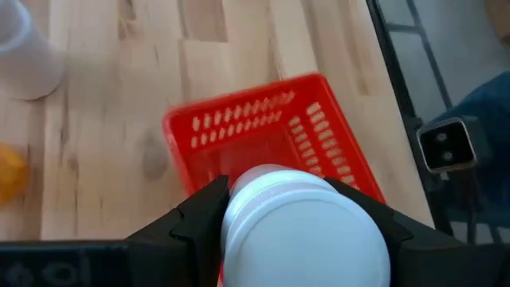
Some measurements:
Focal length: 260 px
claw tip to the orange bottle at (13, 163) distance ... 0.154 m
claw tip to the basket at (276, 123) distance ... 0.107 m
